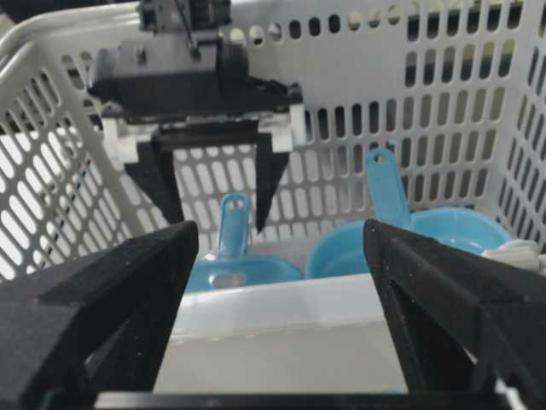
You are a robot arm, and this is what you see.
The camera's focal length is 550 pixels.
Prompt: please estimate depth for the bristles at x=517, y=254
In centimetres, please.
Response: 18.6 centimetres

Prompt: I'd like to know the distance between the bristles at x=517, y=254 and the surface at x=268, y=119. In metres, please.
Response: 0.203 metres

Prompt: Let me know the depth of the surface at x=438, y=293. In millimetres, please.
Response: 99 millimetres

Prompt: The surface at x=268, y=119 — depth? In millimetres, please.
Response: 355 millimetres

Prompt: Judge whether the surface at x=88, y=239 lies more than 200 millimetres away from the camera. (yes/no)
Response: yes

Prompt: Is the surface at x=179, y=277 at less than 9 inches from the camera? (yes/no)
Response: yes

